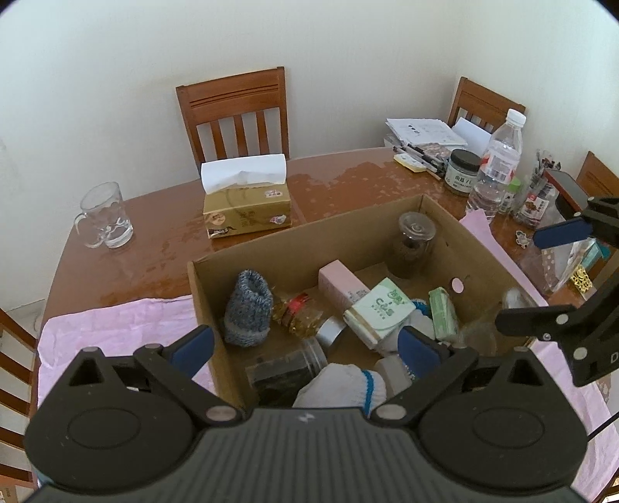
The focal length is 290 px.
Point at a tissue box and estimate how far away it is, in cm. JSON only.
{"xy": [233, 212], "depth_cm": 40.6}
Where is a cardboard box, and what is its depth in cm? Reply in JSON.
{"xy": [358, 238], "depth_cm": 33.8}
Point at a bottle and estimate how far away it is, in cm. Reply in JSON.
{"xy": [501, 156], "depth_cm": 35.5}
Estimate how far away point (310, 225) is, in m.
0.293
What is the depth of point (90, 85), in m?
0.644
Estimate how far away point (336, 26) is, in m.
0.807
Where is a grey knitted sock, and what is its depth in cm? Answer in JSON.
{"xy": [250, 304], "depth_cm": 26.7}
